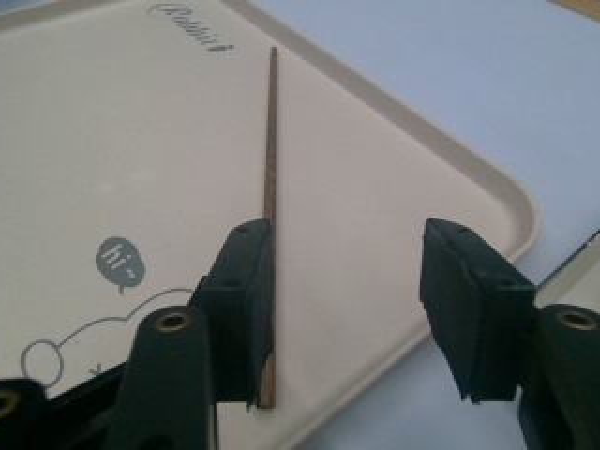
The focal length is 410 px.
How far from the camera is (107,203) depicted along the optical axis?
215mm

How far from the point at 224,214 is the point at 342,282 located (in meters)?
0.07

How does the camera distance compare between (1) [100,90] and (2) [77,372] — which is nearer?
(2) [77,372]

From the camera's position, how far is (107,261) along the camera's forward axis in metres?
0.19

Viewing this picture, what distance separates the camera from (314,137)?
244 mm

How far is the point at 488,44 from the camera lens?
0.32 meters

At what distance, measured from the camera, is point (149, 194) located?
0.716 ft

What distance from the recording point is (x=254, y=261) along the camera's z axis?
3.18 inches

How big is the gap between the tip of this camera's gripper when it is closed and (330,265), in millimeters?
79

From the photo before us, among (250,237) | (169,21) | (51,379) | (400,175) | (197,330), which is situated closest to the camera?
(197,330)

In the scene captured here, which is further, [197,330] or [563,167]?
[563,167]

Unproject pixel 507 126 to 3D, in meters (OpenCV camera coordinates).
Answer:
(0.133, -0.063, 0.256)

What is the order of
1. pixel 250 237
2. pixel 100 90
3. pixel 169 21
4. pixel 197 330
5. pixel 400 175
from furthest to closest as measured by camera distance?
pixel 169 21 > pixel 100 90 > pixel 400 175 > pixel 250 237 > pixel 197 330

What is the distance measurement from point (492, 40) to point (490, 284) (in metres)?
0.32

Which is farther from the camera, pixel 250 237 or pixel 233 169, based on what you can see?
pixel 233 169

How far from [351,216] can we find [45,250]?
149mm

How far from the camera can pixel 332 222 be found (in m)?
0.20

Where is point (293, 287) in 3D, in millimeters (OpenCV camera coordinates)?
(-3, 28, 183)

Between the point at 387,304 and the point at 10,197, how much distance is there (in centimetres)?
20.1

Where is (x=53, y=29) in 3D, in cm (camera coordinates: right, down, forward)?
(-19.7, -15.7, 33.0)

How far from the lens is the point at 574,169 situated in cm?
23.1

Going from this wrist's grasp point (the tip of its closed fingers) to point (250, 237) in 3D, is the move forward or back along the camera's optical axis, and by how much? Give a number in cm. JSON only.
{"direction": "back", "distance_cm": 2.1}

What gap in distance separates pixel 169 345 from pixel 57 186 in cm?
19.9

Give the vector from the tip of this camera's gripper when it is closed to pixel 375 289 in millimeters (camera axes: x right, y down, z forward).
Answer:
(22, 23, 70)

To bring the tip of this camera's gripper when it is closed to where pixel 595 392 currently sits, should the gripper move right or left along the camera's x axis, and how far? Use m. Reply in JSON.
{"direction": "right", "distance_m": 0.026}

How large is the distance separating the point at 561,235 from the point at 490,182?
44mm

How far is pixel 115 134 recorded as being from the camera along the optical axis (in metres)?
0.25
